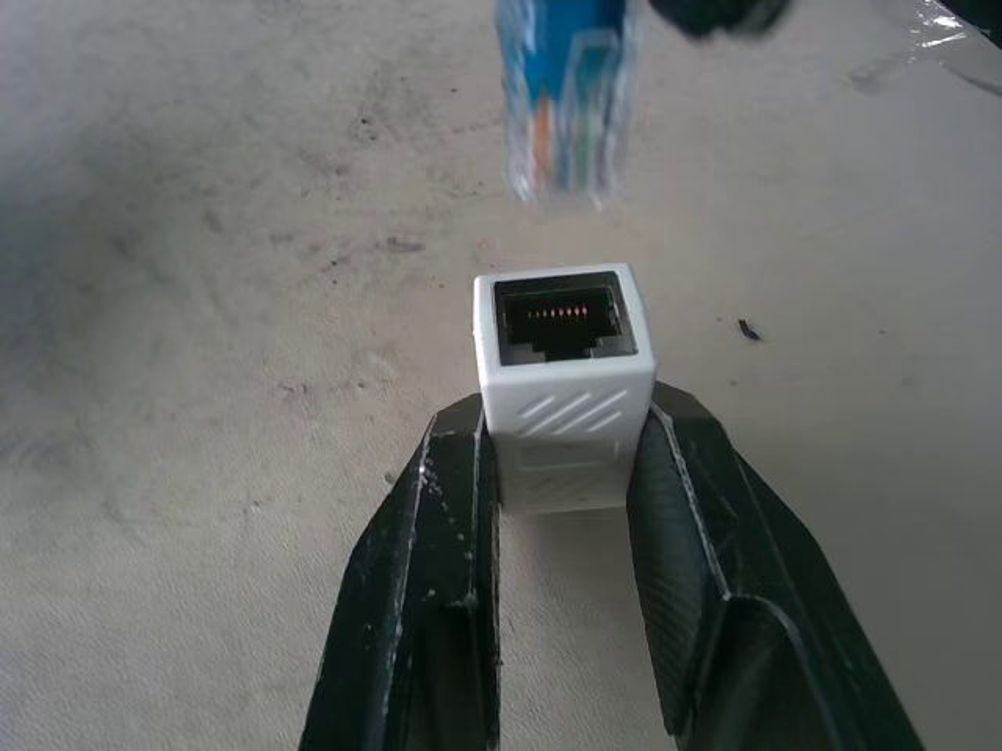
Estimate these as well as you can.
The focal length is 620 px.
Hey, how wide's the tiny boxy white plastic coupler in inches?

0.8 inches

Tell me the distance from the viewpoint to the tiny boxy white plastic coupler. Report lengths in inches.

3.0 inches

